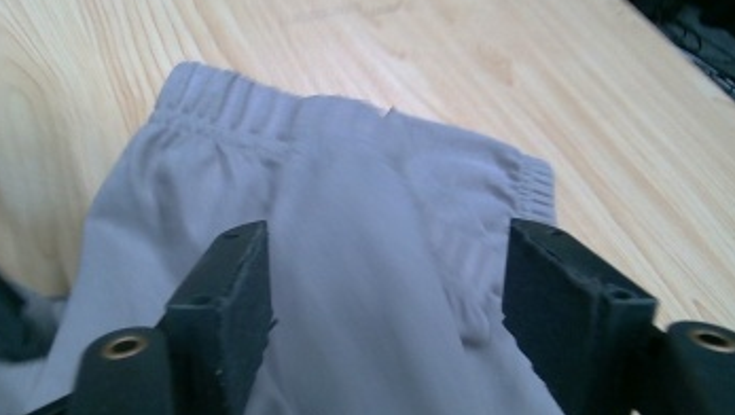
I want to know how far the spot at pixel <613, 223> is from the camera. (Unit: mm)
Its depth is about 278 millimeters.

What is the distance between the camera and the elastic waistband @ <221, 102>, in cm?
I'd estimate 24.8 centimeters.

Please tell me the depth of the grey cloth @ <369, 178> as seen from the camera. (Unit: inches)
Roughly 9.6 inches from the viewpoint.

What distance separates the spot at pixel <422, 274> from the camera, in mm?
Depth: 222 millimeters.

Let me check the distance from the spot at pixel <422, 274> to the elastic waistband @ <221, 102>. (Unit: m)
Roughly 0.140 meters.

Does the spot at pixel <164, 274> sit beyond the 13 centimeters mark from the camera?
Yes.

